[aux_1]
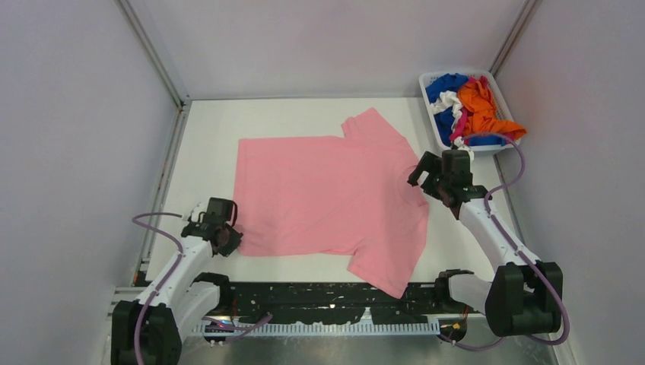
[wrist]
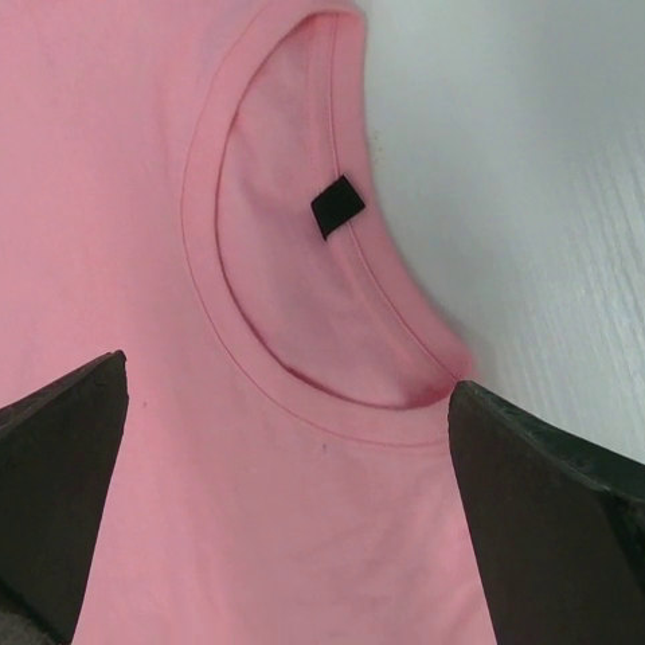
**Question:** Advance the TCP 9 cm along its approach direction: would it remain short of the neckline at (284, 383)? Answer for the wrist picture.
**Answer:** no

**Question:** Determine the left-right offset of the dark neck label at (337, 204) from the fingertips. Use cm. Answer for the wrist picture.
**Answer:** 2.1 cm to the right

